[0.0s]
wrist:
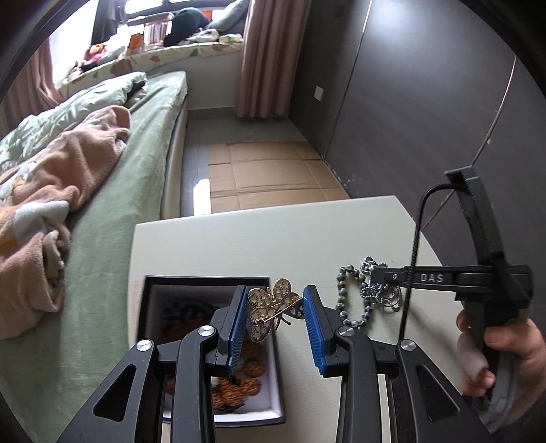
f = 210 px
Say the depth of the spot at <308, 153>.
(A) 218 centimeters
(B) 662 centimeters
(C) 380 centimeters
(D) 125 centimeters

(D)

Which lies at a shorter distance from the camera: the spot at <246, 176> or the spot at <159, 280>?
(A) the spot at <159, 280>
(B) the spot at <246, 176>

(A)

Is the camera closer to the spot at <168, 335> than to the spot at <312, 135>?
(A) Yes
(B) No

(A)

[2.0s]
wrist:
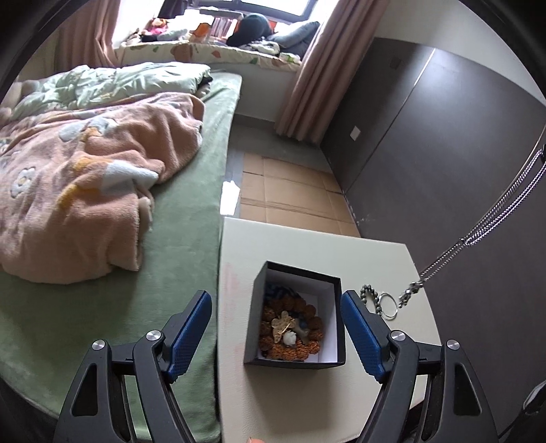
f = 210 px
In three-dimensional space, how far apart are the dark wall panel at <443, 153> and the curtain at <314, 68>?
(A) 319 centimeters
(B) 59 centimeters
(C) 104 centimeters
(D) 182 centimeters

(C)

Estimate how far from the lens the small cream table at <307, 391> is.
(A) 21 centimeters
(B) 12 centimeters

(A)

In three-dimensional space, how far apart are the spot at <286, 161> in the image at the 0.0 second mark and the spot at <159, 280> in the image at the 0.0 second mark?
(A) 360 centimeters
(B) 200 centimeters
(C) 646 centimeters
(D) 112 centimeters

(D)

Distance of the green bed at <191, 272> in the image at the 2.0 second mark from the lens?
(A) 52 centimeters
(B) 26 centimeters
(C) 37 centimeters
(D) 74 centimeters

(B)

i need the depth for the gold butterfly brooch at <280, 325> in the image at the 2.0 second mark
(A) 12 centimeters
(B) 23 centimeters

(B)

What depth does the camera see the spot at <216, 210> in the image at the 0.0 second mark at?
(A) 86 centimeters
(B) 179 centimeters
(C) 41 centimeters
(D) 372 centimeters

(A)

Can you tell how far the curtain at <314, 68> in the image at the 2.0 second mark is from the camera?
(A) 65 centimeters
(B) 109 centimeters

(B)

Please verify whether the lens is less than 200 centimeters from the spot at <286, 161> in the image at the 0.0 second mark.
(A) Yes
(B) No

(A)

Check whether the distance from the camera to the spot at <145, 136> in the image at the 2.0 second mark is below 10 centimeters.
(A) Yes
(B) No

(B)

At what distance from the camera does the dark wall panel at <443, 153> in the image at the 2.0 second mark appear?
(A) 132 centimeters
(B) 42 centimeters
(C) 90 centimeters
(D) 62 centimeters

(D)

